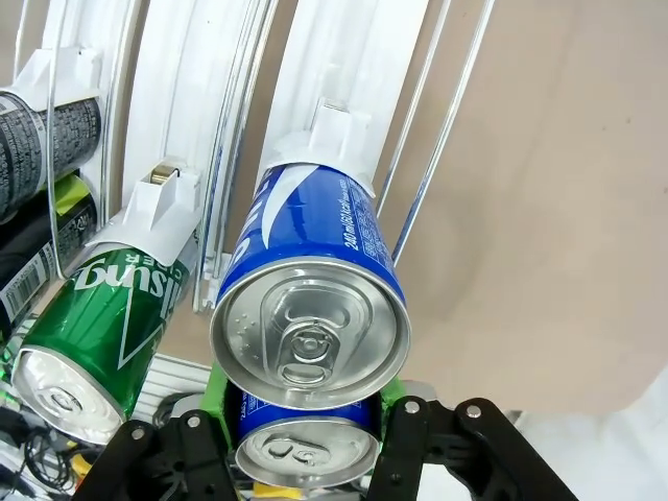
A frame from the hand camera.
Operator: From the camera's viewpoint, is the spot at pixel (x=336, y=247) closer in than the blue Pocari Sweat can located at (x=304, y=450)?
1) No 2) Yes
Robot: 2) Yes
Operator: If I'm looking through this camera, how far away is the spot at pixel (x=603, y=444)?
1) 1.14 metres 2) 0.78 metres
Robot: 1) 1.14 metres
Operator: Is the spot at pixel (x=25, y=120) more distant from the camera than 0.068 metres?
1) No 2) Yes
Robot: 2) Yes
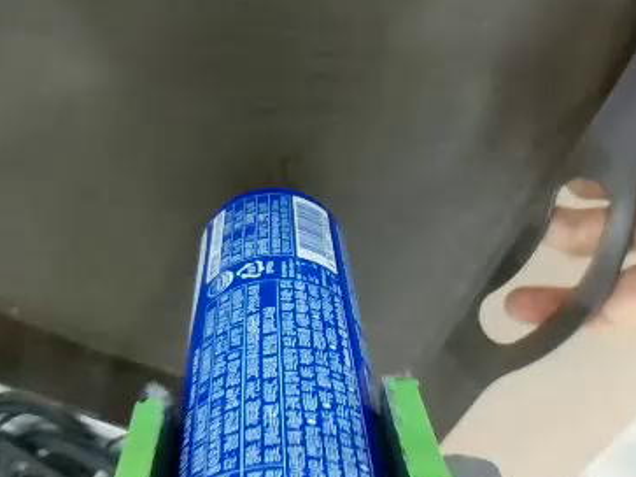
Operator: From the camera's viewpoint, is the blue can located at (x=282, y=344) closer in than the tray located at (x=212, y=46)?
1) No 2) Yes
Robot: 2) Yes
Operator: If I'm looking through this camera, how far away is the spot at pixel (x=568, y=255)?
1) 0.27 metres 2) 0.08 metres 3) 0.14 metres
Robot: 1) 0.27 metres
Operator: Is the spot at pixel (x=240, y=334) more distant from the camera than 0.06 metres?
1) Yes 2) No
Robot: 1) Yes
